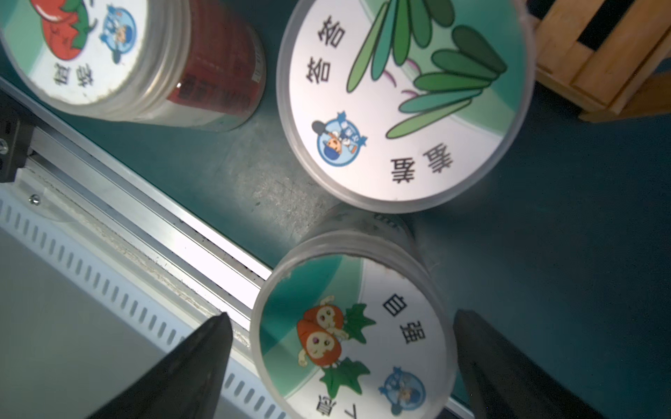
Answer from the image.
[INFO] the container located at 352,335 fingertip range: 1 cm
